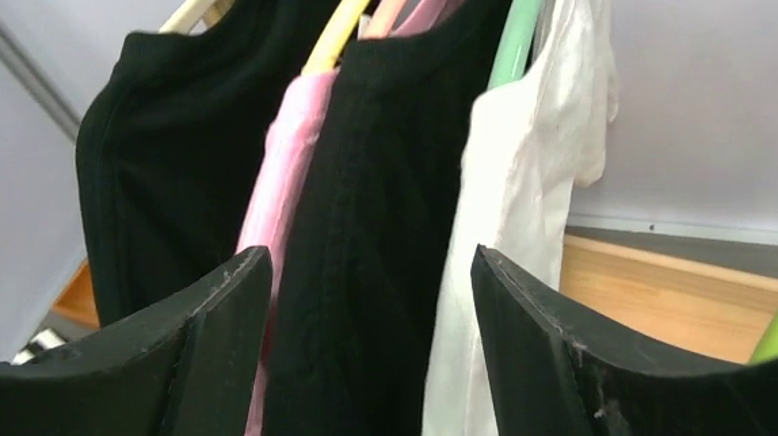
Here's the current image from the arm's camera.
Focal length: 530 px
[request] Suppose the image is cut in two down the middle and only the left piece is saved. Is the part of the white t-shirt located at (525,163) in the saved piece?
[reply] no
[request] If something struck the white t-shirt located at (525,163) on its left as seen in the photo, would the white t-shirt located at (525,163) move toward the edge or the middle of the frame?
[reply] the edge
